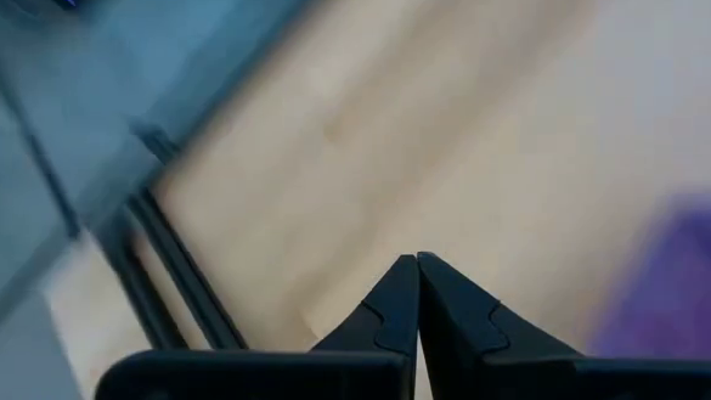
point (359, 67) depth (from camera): 45.1 centimetres
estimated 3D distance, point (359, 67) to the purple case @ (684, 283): 36.0 centimetres
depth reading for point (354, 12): 48.4 centimetres
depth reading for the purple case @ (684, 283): 26.9 centimetres
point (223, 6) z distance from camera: 190.6 centimetres
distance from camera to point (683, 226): 28.1 centimetres
